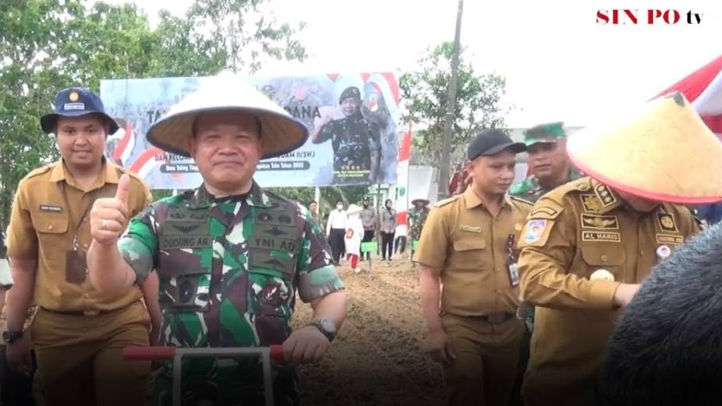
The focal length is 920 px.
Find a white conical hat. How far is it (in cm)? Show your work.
Pixel: (228, 98)
Edges: (159, 118), (304, 125)
Apparent span = √((304 − 159)² + (125 − 118)²) = 145 px
Physical span ≈ 40.1 cm
Depth = focal length × physical span / apparent span = 920 × 40.1 / 145 = 254.4 cm
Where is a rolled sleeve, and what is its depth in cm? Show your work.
Pixel: (315, 264)
Edges: (307, 213), (318, 297)
Apparent span = √((318 − 307)² + (297 − 213)²) = 85 px
Physical span ≈ 24.2 cm
Depth = focal length × physical span / apparent span = 920 × 24.2 / 85 = 261.9 cm
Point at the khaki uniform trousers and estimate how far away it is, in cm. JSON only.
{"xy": [92, 366], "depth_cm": 324.1}
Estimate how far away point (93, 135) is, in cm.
309.4
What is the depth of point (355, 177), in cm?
293.3
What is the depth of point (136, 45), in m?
2.69
